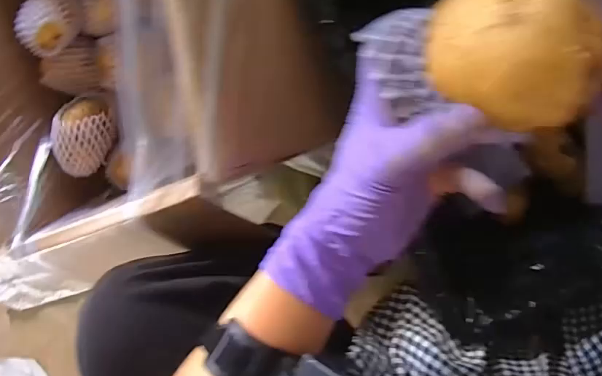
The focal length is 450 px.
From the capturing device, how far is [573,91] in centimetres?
17.0

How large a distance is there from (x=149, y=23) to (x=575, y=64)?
279 mm

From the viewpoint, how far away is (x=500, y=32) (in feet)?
0.55

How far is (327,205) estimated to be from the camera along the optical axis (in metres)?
0.24

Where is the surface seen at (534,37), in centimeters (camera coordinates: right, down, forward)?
(9.6, -6.3, 16.1)

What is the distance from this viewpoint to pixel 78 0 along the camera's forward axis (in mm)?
427

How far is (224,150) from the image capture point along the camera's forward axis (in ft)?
1.04

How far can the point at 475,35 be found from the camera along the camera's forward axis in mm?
179

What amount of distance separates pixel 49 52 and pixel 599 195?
0.61 metres

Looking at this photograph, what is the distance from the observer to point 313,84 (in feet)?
1.15

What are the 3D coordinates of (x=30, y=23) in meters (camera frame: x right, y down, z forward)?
(-0.297, -0.172, 0.396)

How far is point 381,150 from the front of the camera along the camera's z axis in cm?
21.0

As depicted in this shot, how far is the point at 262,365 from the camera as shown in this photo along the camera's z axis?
23.4 cm

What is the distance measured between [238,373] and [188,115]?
0.581ft

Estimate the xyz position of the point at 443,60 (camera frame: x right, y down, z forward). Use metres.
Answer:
(0.067, -0.061, 0.199)

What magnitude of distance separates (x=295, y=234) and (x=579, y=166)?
0.35m
